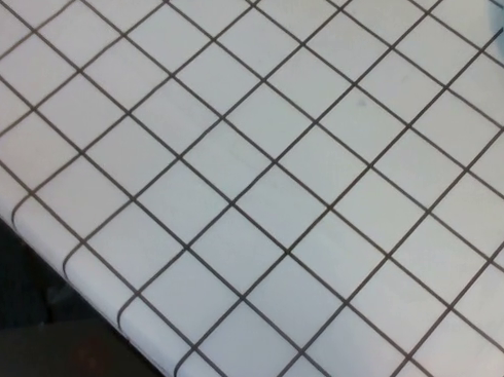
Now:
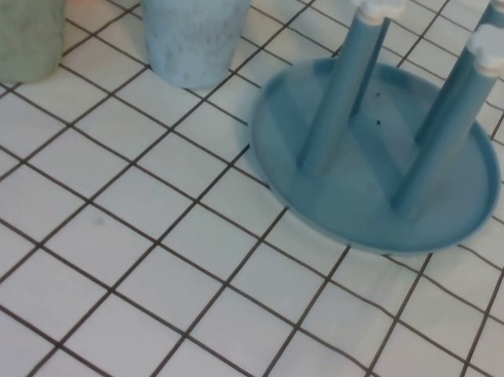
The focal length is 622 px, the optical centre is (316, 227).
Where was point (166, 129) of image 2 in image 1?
[423, 13]
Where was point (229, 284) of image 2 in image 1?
[469, 170]
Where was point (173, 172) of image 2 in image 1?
[427, 57]
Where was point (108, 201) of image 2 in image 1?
[370, 85]
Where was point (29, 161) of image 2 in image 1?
[307, 44]
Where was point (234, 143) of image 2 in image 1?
[486, 27]
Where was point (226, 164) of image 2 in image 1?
[477, 50]
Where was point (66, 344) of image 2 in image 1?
[335, 208]
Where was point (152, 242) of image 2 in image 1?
[405, 126]
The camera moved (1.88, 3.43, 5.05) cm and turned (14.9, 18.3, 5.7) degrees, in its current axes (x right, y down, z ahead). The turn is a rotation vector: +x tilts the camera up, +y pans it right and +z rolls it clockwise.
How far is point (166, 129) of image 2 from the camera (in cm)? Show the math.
Match in image 1: (423, 13)
Lens distortion: small
With the camera's turn undone = (423, 13) rotated by (-14.9, -18.3, -5.7) degrees = (209, 184)
Disparity in y = 184 - 129 = 55 px
Pixels from centre = 184 - 227 = -43 px
Depth = (focal length * move down - pixels from centre * move ahead) / disparity = (622 * 3.43 - (-43) * 5.05) / 55 = (2133.46 - (-217.15)) / 55 = 2350.61 / 55 = 42.7 cm
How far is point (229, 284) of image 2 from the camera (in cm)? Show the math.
Match in image 1: (469, 170)
Lens distortion: small
With the camera's turn undone = (469, 170) rotated by (-14.9, -18.3, -5.7) degrees = (269, 329)
Disparity in y = 329 - 284 = 45 px
Pixels from centre = 329 - 227 = 102 px
Depth = (focal length * move down - pixels from centre * move ahead) / disparity = (622 * 3.43 - 102 * 5.05) / 45 = (2133.46 - 515.1) / 45 = 1618.36 / 45 = 36.0 cm
